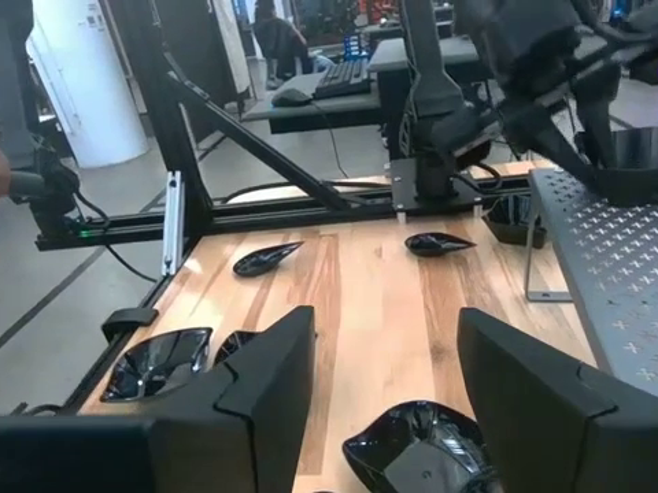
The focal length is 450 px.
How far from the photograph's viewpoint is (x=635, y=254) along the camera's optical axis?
256 millimetres

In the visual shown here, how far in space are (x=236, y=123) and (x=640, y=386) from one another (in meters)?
0.643

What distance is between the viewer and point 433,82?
572 millimetres

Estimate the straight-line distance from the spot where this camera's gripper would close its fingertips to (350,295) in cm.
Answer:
40.1

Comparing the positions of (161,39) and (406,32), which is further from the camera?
(161,39)

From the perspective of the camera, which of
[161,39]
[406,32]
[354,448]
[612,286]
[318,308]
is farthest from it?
[161,39]

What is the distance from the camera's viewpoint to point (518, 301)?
0.447 m

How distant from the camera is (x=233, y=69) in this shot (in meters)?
3.499

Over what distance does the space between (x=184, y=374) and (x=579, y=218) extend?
0.355 metres

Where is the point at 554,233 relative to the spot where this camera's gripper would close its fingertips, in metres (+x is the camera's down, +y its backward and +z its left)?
(-0.028, -0.184, -0.137)

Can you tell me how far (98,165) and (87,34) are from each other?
1006mm

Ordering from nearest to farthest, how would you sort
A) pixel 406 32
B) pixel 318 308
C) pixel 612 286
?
pixel 612 286 < pixel 318 308 < pixel 406 32

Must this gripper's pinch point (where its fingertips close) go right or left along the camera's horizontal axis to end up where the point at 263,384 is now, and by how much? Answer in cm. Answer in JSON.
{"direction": "left", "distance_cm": 2.5}

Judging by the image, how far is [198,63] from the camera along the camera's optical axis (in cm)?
329.0

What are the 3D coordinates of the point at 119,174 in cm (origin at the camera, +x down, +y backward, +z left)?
(-57.9, -364.3, 167.9)

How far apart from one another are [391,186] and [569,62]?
420mm

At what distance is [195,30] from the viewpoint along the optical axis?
322.1 centimetres

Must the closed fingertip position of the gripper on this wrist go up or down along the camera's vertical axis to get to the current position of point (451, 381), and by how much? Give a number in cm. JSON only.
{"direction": "down", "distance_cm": 9.5}

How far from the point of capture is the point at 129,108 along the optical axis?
12.375ft

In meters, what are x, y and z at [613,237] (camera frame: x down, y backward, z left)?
(-0.006, -0.276, -0.182)

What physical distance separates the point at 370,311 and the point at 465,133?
0.211 m

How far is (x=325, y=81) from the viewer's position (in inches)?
62.20

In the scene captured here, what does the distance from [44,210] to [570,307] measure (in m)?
0.771

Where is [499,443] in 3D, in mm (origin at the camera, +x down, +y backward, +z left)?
(37, -83, -33)

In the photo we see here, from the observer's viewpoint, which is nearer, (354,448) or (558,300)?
(354,448)

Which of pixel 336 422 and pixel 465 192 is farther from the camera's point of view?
pixel 465 192

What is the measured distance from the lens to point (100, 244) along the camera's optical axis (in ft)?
2.569
